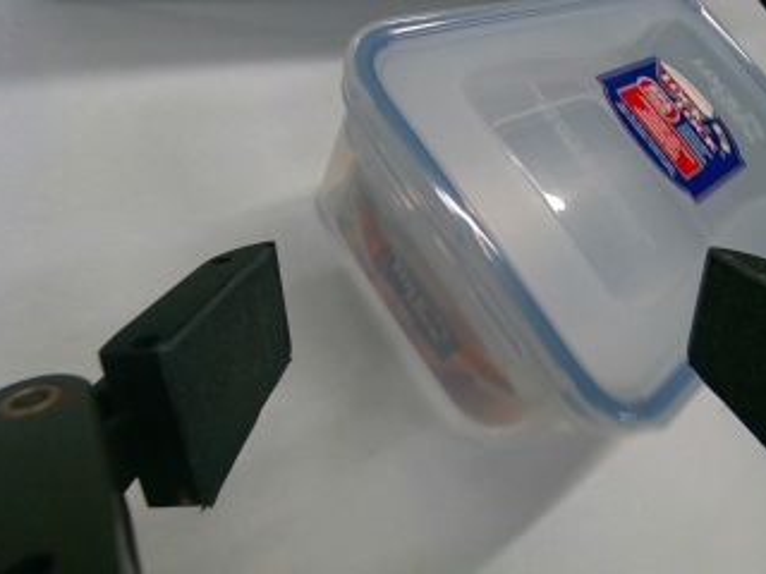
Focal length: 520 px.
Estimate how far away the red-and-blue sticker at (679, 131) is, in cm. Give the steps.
True span ≈ 4.9 cm
Opposite edges: (630, 68), (720, 183)
Span in the image = √((720 - 630)² + (183 - 68)²) = 146 px
Distance from the camera = focal length · true span / span in the image = 520 · 4.9 / 146 = 17.5 cm
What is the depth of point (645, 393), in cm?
12.2
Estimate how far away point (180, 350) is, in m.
0.068
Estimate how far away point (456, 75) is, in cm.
13.9
